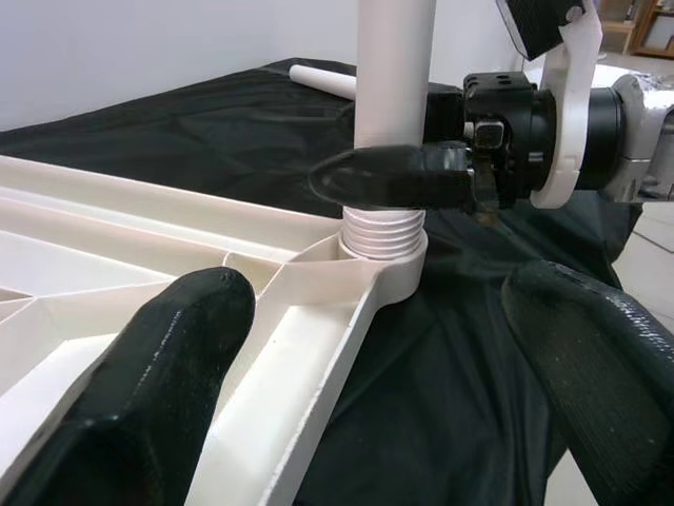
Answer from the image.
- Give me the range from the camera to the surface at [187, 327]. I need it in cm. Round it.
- 7cm
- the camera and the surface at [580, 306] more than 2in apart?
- yes
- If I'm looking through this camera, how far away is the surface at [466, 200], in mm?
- 186mm
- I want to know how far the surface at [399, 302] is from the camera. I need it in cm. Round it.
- 26cm
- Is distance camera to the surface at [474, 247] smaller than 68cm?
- yes
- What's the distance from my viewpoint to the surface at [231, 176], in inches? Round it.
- 15in
